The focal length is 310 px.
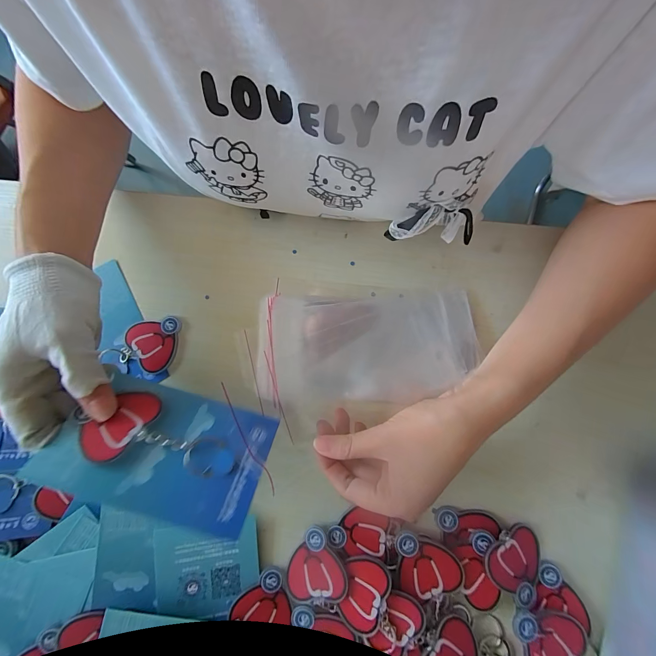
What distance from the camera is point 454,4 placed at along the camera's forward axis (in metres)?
0.13

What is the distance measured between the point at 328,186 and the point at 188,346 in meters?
0.19

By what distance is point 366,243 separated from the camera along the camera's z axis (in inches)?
11.92

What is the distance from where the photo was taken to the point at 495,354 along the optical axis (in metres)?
0.23

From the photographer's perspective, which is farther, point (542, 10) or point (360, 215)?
point (360, 215)

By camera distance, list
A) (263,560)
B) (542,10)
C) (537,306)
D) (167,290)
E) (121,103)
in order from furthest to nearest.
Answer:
(167,290)
(263,560)
(537,306)
(121,103)
(542,10)

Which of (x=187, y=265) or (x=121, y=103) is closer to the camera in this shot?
(x=121, y=103)

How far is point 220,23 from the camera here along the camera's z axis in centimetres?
14.0

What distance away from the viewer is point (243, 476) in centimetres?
20.1

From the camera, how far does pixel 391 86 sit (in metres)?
0.16

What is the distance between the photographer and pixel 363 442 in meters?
0.22

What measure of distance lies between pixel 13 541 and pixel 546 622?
42.7 centimetres

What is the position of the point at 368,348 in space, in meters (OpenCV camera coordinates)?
(0.038, 0.020, 0.291)

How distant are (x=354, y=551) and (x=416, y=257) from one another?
263 millimetres

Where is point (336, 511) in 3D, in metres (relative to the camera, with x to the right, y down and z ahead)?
(0.007, 0.155, 0.259)

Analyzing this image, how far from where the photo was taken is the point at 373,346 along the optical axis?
0.953 ft

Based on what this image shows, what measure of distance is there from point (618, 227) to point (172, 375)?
38.1 centimetres

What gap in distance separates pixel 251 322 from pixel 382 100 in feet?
0.66

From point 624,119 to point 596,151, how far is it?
0.02 m

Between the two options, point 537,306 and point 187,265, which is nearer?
point 537,306

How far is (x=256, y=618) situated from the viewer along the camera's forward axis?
0.25m

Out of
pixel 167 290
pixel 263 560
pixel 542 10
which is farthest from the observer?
pixel 167 290

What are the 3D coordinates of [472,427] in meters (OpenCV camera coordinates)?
(0.091, 0.063, 0.192)
